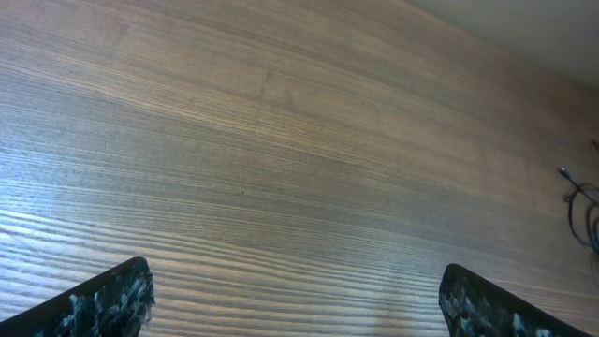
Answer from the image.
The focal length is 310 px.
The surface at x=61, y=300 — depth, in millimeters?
around 64 millimeters
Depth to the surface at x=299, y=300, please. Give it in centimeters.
around 29.6 centimeters
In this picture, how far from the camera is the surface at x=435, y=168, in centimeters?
around 43.9 centimeters
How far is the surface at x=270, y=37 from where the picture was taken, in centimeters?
around 41.2 centimeters
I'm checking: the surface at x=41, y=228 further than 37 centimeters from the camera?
nope
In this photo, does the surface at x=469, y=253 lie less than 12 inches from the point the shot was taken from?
nope
